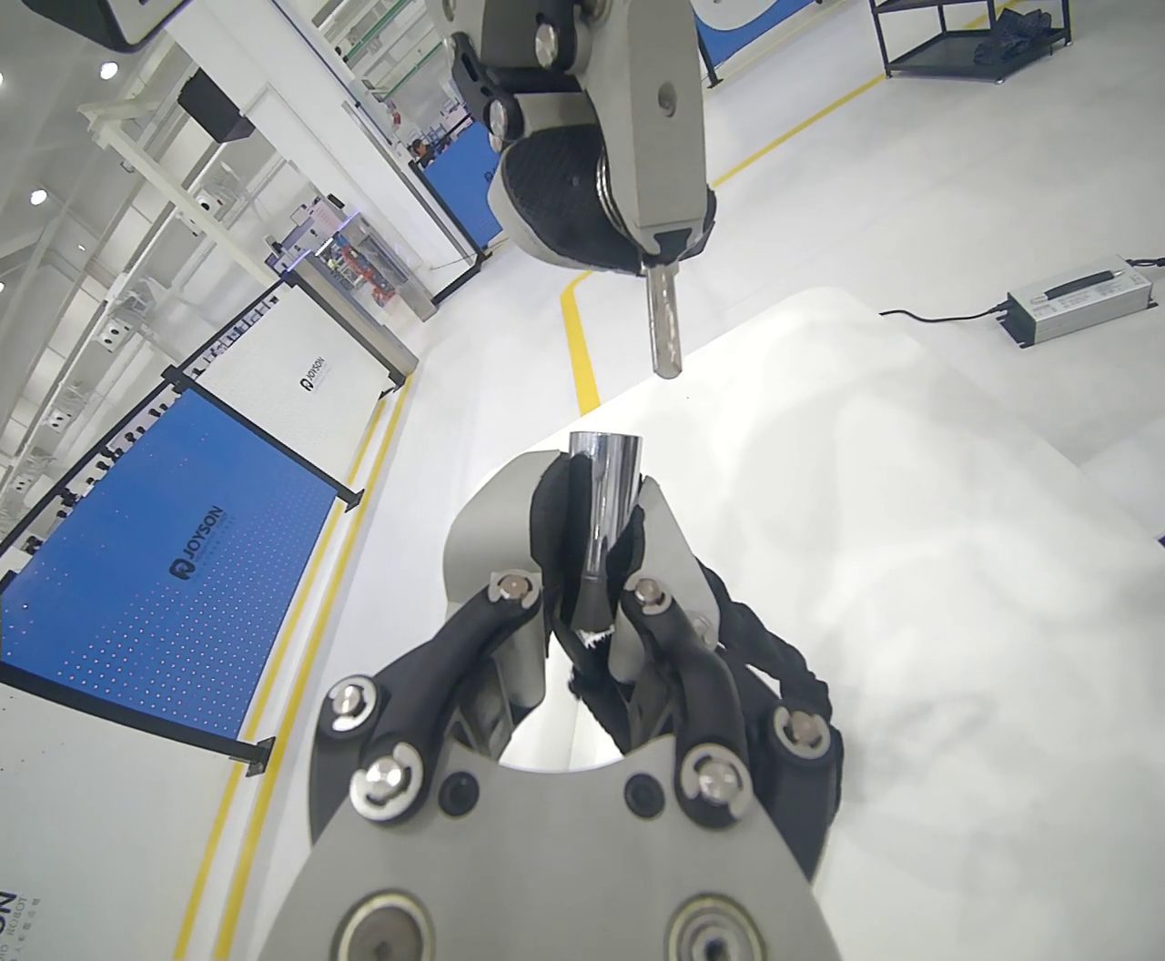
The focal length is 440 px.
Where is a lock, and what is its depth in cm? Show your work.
Pixel: (605, 487)
Edge pixels: (605, 432), (605, 630)
Size in the image = 630 − 432 = 198 px
Actual size ≈ 4.7 cm
Distance = focal length × actual size ÷ size in the image = 440 × 4.7 ÷ 198 = 10.4 cm
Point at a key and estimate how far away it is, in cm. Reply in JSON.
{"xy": [664, 319], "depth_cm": 10.8}
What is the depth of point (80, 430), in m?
4.010
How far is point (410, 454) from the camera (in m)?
2.765
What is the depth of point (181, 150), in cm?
415.0
